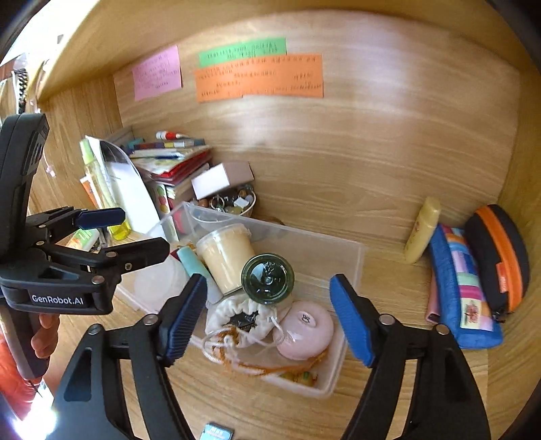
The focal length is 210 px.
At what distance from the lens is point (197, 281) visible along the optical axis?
100 millimetres

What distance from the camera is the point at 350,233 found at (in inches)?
13.16

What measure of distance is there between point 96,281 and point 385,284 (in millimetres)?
303

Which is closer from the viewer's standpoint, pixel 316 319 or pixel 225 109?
pixel 316 319

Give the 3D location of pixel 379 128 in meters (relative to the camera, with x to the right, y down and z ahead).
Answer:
(0.148, -0.126, 0.226)

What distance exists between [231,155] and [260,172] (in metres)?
0.06

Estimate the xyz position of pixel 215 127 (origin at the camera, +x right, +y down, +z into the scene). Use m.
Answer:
(-0.088, -0.164, 0.318)

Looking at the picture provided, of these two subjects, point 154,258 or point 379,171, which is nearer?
point 154,258

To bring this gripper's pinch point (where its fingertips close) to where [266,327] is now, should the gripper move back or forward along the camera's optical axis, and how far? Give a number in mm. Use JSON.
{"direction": "forward", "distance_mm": 31}

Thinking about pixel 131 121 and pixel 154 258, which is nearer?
pixel 154 258

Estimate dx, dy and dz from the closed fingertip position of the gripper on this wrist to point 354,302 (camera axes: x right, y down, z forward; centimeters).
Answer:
(3.8, -0.1, -4.5)

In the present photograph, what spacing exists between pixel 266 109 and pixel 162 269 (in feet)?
0.83

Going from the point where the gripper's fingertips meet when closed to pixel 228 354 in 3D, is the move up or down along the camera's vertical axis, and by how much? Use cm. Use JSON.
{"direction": "down", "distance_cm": 5.3}

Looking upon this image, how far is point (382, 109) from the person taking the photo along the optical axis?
0.21 m

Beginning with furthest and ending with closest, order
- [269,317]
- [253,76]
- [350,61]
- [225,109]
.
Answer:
[225,109] → [253,76] → [350,61] → [269,317]

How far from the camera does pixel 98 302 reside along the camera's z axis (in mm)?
69

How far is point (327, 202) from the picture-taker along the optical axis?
0.32 m

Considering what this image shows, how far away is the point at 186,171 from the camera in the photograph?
297 millimetres

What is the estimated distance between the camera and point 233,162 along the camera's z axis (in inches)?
11.82

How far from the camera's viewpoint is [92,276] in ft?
0.24

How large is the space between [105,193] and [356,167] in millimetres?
435

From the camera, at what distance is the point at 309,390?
0.344 ft

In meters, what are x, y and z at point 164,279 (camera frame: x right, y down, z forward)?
(-0.105, 0.056, 0.191)

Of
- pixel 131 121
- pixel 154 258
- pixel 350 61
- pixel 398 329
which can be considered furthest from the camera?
pixel 131 121

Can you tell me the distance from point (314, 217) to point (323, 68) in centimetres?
23.6

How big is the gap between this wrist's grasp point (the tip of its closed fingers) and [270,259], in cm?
2.9

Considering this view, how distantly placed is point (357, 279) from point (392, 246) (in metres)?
0.17
